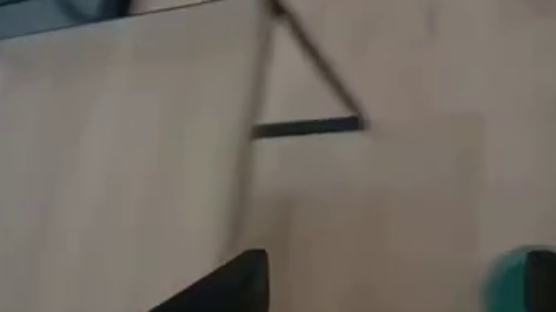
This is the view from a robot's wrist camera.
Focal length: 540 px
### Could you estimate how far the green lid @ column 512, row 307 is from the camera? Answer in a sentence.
The depth of the green lid @ column 512, row 307 is 20.7 centimeters.

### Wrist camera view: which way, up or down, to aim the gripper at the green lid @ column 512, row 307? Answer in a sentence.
For the jaws to point directly at the green lid @ column 512, row 307, the camera frame direction is down.

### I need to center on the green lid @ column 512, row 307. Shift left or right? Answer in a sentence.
Measured against the claw, the green lid @ column 512, row 307 lies right.

